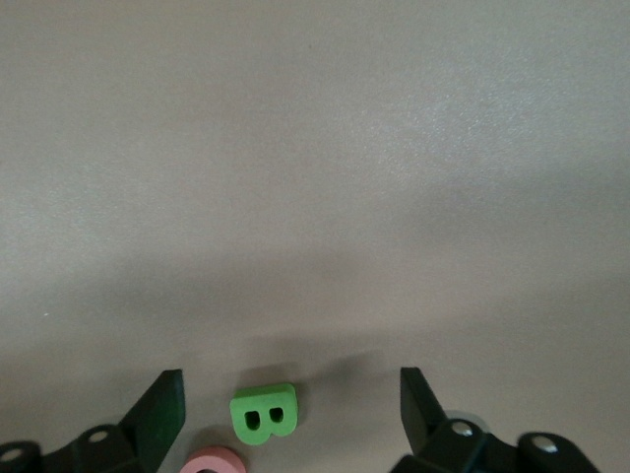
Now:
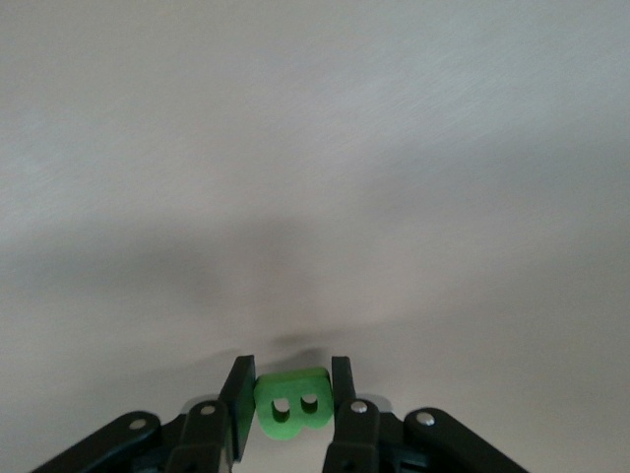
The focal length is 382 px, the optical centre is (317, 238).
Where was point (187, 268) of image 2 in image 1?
[274, 273]
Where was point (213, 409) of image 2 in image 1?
on the gripper
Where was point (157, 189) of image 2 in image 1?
[249, 202]
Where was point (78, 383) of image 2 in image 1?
hidden
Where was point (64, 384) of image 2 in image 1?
hidden
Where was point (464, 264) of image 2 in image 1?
[534, 269]
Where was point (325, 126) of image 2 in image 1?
[399, 142]
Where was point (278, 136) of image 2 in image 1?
[356, 152]
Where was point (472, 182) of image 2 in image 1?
[538, 190]
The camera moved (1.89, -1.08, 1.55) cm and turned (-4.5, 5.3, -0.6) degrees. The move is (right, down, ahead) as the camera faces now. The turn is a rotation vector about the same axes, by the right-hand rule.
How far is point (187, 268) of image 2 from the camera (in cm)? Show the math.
In image 1: (274, 273)
Lens distortion: small
Corrected for the turn = (274, 273) rotated by (4.5, -5.3, 0.6) degrees = (238, 243)
Disparity in x = 238 - 187 = 51 px
Pixels from centre = 238 - 317 = -79 px
Depth = (focal length × move right - pixels from centre × move ahead) / disparity = (382 × 1.89 - (-79) × 1.55) / 51 = (721.98 - (-122.45)) / 51 = 844.43 / 51 = 16.6 cm
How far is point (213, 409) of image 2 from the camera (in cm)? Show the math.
In image 1: it moves with the camera, so can't triangulate
Depth ≈ 11.6 cm
